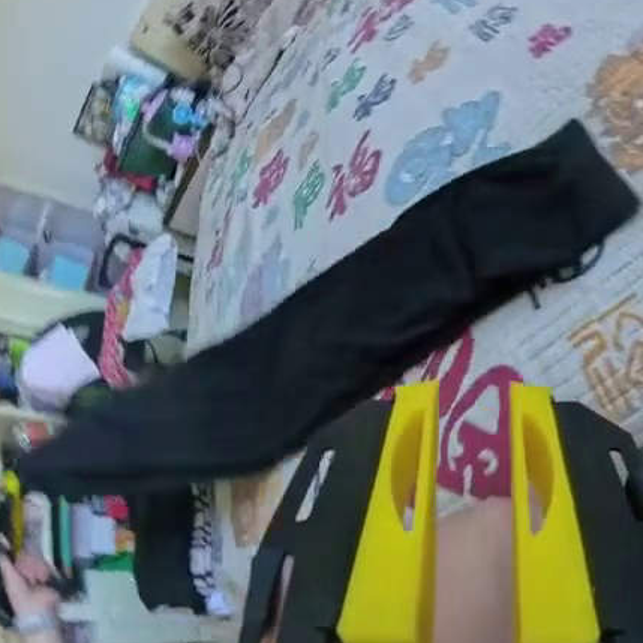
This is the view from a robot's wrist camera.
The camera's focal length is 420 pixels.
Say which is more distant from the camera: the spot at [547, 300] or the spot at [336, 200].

The spot at [336, 200].

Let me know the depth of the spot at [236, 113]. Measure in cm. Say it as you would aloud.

One hundred forty-eight centimetres.

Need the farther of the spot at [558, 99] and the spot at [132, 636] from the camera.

The spot at [132, 636].

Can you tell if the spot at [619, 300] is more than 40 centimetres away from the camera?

No.

